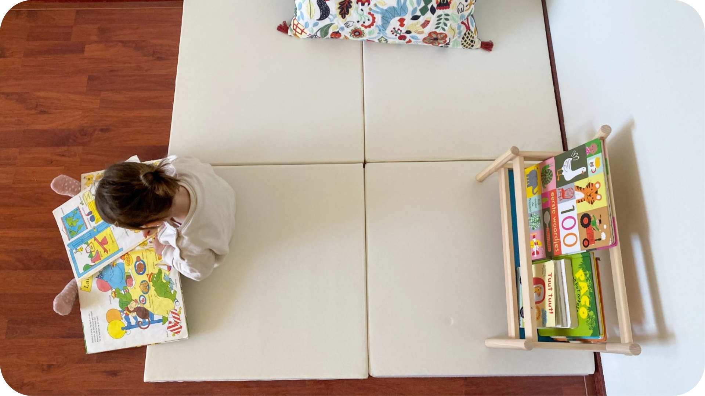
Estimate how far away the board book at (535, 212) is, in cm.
122.0
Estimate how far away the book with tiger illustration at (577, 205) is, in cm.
109.9
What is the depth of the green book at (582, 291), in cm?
107.7
